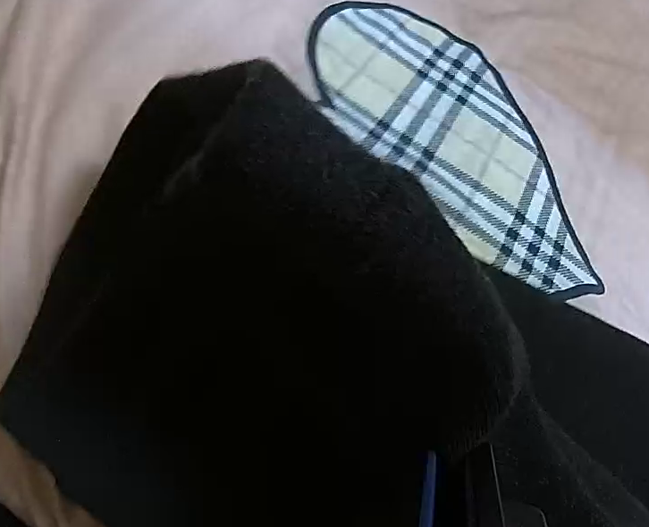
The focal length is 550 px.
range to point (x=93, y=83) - 0.245 meters
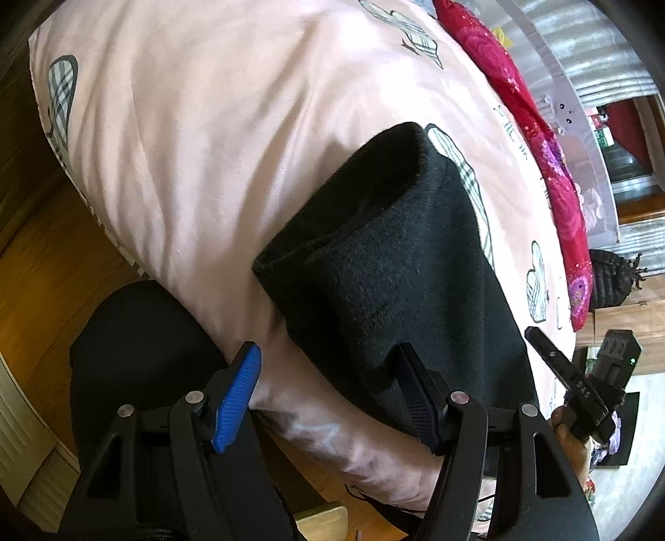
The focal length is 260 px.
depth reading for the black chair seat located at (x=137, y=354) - 0.124 meters
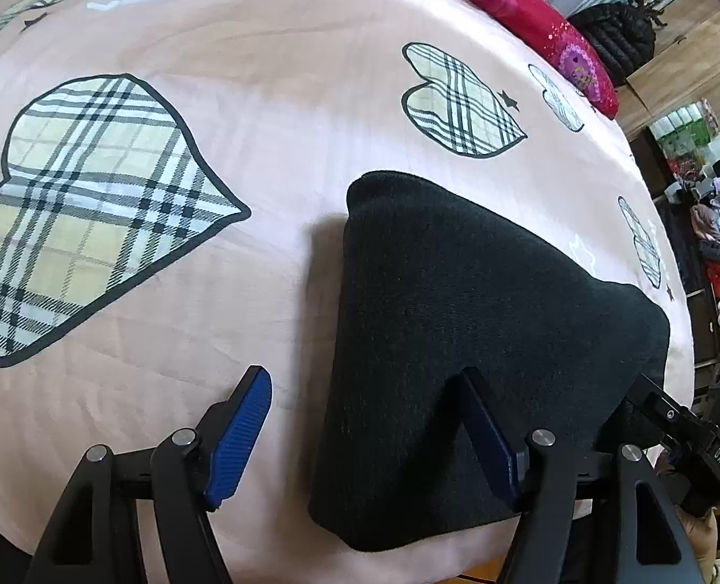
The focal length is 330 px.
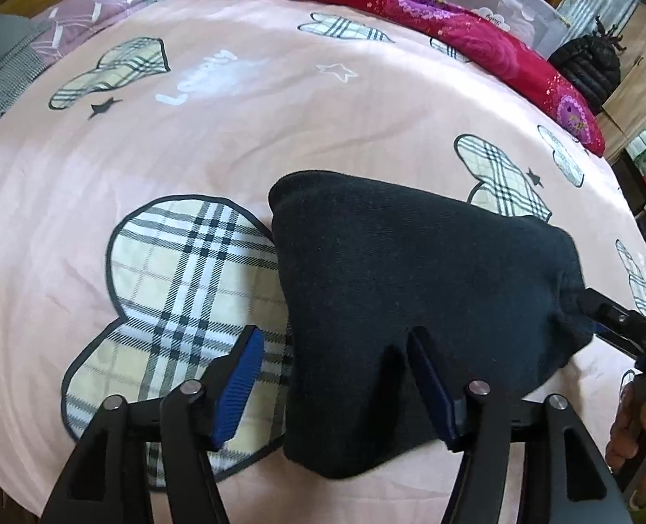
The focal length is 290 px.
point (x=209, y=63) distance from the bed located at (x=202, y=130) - 0.152 meters
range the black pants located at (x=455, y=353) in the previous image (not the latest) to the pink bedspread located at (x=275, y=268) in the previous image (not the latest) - 0.093 meters
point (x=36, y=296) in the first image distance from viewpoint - 0.210 meters
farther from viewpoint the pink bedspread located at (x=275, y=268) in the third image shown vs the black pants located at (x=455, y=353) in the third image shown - The pink bedspread
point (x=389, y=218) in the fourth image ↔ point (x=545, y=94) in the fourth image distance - 0.914 meters
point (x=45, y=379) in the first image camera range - 0.157 meters
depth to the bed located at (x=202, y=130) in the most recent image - 0.234 meters
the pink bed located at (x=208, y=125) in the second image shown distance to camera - 0.123 meters
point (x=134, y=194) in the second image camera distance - 0.112 meters
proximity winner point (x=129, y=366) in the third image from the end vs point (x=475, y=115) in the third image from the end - Point (x=129, y=366) in the third image from the end
